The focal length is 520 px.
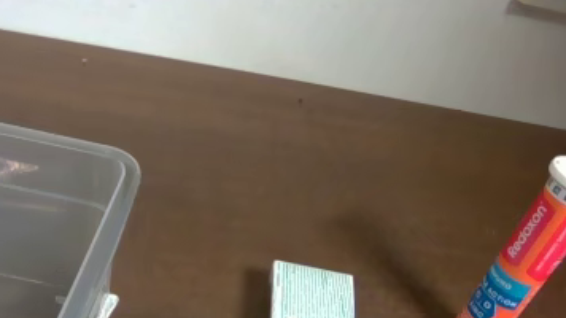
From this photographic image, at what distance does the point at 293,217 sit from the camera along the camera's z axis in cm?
40.3

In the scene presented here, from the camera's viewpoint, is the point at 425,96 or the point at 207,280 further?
the point at 425,96

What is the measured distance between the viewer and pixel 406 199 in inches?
18.37

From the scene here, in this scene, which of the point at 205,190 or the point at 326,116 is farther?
the point at 326,116

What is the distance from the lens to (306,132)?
527 millimetres

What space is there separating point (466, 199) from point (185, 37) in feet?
1.136

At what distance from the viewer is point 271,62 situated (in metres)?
0.615

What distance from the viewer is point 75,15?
56.1cm

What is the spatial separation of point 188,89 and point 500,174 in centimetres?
34.0

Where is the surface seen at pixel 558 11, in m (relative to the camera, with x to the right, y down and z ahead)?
(0.316, -0.168, 0.620)

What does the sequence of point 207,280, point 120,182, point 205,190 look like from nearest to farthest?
1. point 120,182
2. point 207,280
3. point 205,190

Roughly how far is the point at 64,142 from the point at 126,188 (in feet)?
0.137

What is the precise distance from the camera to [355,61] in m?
0.625

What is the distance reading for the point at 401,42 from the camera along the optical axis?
0.620 metres

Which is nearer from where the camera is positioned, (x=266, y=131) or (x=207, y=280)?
(x=207, y=280)

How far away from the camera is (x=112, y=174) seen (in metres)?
0.241

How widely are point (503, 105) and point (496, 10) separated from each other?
128 mm

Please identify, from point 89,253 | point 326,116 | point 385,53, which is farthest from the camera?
point 385,53

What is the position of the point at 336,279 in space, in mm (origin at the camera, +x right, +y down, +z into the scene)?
(32, 73, 310)

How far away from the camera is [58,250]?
0.271 meters

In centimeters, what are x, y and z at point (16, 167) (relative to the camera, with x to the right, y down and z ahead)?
(-13.0, 0.4, 24.5)

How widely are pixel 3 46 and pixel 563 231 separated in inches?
20.77

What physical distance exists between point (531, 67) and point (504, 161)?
149mm
